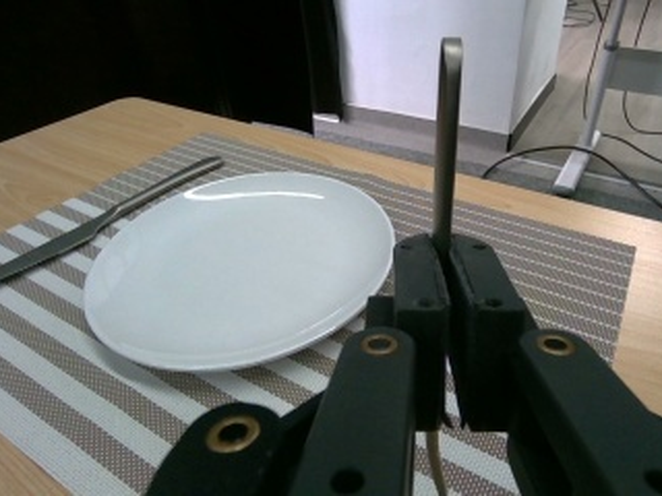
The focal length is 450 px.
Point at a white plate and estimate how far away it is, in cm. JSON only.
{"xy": [238, 273], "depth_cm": 30.7}
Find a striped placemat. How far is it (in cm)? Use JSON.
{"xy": [96, 412], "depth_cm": 23.2}
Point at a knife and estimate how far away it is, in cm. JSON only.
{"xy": [73, 238], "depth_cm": 34.2}
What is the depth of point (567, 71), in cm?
243.8
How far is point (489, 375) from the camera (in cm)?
7.8
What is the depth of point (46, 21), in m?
1.06
